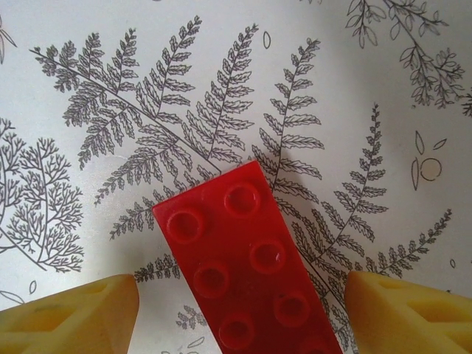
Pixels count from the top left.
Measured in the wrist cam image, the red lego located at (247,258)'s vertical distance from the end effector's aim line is 1.9 cm up.
